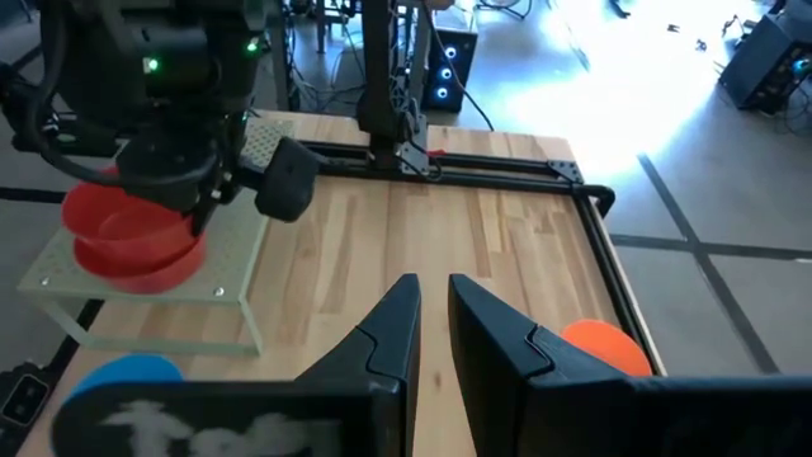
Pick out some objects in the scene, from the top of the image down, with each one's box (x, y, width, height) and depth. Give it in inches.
black computer tower: [422, 9, 56, 104], 84.6 in
black computer tower: [719, 15, 93, 98], 112.4 in
red bowl: [62, 183, 133, 86], 15.7 in
red bowl: [74, 236, 132, 59], 15.9 in
orange plate: [561, 320, 91, 56], 21.6 in

